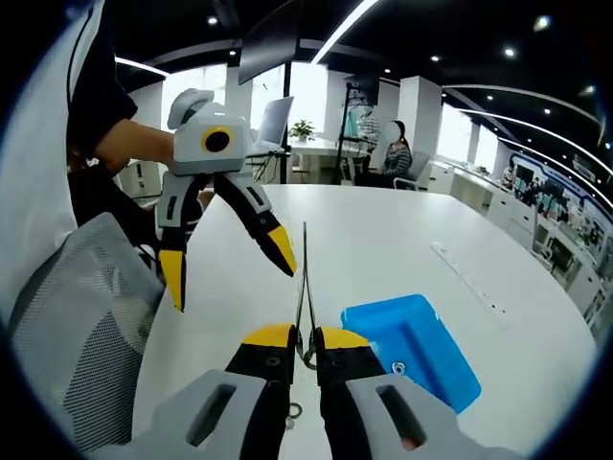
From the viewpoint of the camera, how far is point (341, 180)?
7.862 ft

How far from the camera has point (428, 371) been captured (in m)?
0.176

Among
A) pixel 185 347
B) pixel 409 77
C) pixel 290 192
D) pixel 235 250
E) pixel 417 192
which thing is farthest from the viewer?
pixel 409 77

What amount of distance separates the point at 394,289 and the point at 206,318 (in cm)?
29.6

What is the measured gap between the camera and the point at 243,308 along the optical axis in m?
0.261

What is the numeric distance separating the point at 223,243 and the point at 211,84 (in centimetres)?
457.8

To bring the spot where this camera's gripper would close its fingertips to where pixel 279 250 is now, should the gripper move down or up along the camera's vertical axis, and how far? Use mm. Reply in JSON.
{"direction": "up", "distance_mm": 46}

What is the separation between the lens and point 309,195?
0.667m

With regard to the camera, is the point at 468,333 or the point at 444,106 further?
the point at 444,106

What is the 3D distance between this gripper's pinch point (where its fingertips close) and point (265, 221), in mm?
113

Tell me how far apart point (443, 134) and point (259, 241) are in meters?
5.437

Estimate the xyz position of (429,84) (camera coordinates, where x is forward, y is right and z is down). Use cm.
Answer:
(276.4, 253.2, -311.1)

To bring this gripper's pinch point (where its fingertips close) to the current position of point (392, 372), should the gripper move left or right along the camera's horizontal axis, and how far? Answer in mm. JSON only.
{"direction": "right", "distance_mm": 95}

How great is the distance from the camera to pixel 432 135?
3364 millimetres

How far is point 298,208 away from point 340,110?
13.516ft

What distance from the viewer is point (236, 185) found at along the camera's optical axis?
196 mm

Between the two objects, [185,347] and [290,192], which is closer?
[185,347]

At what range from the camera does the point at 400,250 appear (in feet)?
1.375

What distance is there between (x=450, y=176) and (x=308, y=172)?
2.301 m

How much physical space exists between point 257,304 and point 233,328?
53 millimetres

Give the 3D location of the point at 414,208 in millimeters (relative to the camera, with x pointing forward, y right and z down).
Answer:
(670, 392, -95)

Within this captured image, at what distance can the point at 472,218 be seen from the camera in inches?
26.62

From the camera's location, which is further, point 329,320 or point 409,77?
point 409,77

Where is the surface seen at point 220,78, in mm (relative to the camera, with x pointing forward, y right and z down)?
(3041, -1846, -3309)

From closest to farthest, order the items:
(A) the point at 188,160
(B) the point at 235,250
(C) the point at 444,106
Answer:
(A) the point at 188,160 → (B) the point at 235,250 → (C) the point at 444,106

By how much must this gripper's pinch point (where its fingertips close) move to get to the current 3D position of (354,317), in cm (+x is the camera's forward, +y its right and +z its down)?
(8.9, 5.0, 3.4)

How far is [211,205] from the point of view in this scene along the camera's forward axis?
0.553m
